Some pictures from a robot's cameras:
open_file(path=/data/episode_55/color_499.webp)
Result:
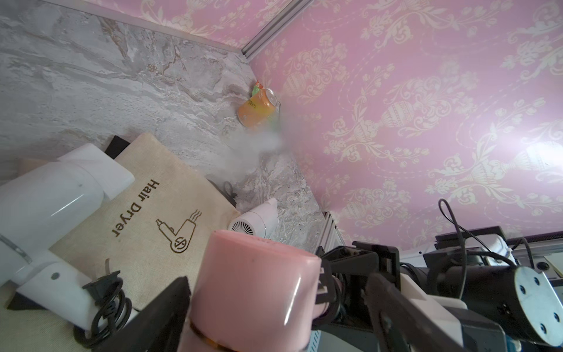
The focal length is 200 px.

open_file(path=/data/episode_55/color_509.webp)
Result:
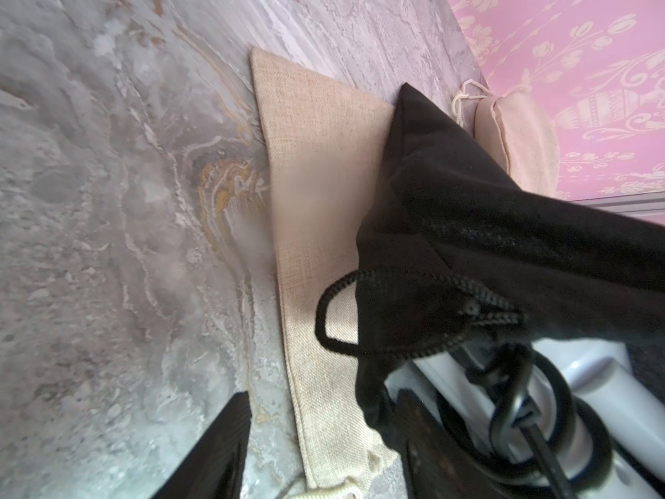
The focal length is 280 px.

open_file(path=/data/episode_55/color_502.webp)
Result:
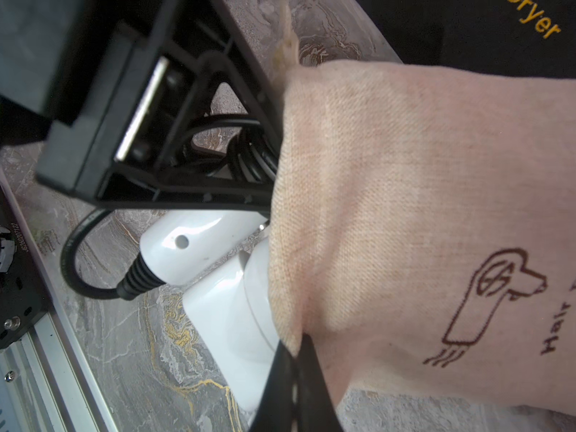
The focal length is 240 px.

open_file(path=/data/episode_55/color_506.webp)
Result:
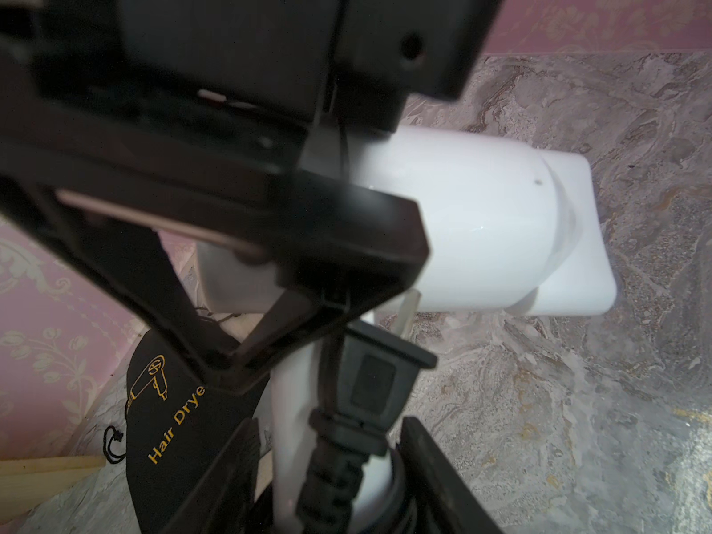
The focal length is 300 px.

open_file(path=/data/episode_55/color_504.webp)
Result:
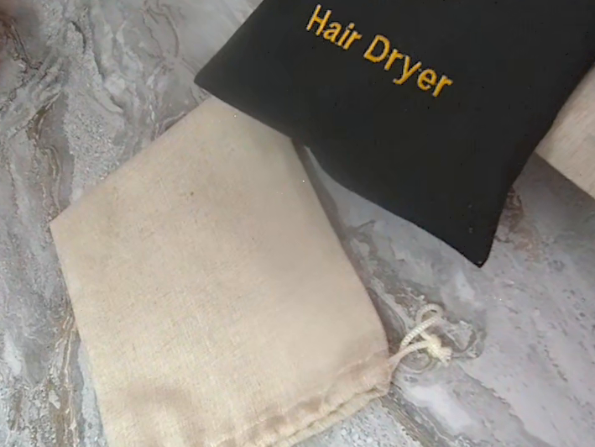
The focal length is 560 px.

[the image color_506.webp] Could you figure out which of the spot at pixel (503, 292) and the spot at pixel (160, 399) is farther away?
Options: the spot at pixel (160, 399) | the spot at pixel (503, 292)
the spot at pixel (160, 399)
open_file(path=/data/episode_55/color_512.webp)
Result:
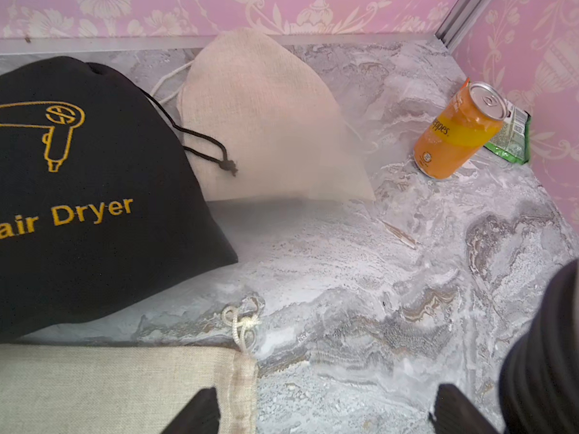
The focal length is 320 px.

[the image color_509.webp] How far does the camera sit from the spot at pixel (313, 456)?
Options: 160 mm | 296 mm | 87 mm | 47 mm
160 mm
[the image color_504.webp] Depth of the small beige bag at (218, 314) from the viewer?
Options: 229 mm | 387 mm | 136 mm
387 mm
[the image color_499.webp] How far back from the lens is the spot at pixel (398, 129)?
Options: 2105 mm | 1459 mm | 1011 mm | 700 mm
700 mm
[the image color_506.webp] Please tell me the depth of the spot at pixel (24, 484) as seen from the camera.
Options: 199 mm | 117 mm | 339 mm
339 mm
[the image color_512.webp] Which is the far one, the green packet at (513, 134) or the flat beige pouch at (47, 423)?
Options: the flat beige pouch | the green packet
the green packet
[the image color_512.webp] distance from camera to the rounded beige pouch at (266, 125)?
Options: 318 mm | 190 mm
318 mm
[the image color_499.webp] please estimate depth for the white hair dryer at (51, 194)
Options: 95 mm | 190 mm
190 mm
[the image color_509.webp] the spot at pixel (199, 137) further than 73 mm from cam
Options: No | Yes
Yes
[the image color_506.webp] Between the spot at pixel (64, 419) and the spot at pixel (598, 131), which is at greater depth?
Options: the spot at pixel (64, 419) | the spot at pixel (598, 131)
the spot at pixel (64, 419)
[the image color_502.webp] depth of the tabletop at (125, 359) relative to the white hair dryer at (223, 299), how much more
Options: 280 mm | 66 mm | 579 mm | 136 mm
136 mm
